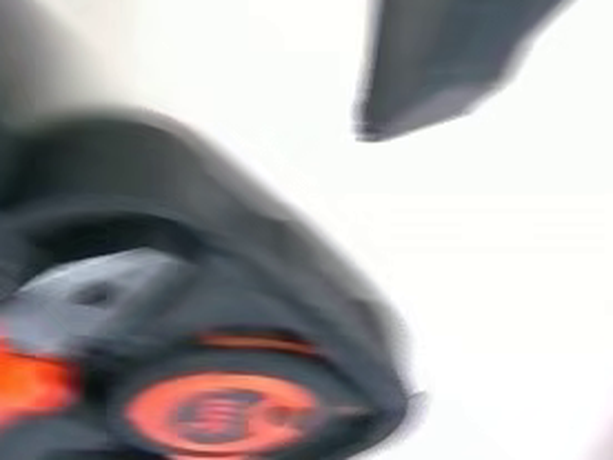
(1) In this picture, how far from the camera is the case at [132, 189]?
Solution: 0.166 meters
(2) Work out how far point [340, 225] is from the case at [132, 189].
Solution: 0.072 meters
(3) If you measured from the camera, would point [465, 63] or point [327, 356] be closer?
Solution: point [465, 63]
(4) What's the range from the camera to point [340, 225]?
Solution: 0.224 meters
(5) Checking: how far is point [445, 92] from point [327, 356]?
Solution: 0.145 meters
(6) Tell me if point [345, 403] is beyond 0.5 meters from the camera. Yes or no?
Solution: no
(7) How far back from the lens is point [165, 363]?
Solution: 0.213 meters
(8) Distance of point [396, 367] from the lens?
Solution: 0.231 meters
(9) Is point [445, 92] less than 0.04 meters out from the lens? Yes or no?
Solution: no
